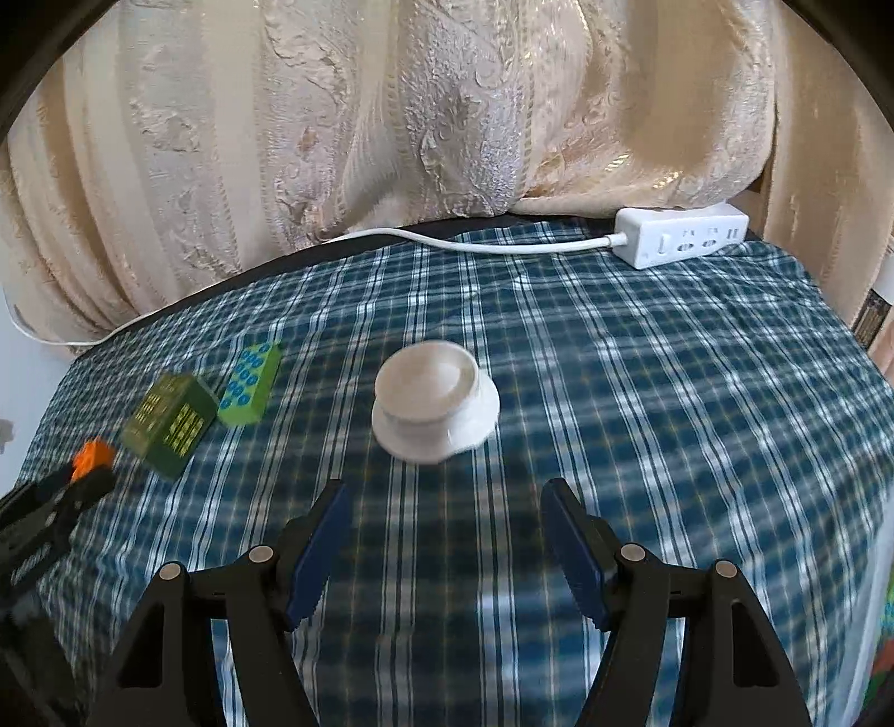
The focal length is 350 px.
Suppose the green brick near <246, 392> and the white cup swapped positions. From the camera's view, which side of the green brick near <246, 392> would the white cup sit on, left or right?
left

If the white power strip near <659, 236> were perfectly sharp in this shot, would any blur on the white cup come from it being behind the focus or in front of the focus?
in front of the focus

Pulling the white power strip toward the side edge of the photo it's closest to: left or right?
right

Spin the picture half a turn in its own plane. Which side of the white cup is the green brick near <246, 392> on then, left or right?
right

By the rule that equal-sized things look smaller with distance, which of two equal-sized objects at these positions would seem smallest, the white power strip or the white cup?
the white power strip

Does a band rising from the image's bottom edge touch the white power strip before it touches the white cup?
no

